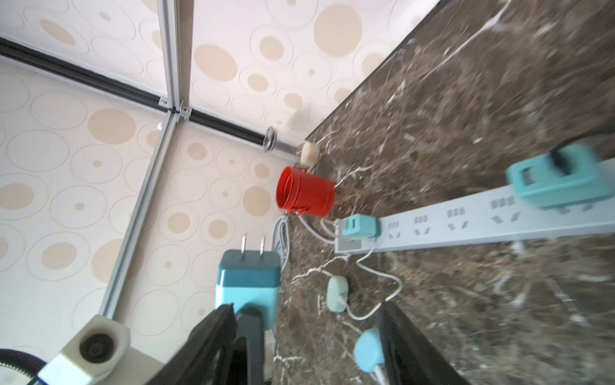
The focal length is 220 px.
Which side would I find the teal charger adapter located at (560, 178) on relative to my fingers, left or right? Right.
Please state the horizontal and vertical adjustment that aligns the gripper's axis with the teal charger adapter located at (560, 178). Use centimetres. 16.6 centimetres right and 3.2 centimetres up.
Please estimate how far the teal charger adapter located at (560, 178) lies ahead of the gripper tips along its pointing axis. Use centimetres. Approximately 6.9 centimetres.
